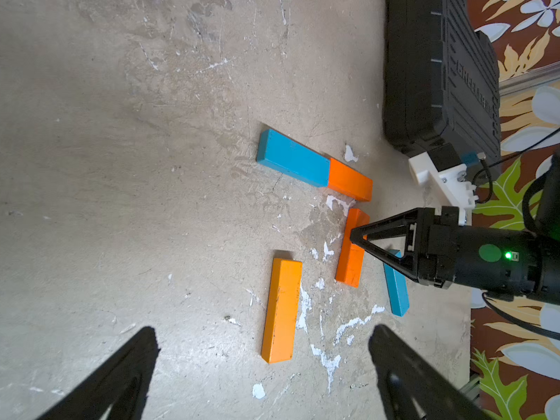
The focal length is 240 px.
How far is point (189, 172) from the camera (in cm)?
19.0
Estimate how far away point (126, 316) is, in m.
0.161
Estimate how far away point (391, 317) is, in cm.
36.7
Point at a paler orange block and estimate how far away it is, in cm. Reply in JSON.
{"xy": [281, 309], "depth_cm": 22.2}
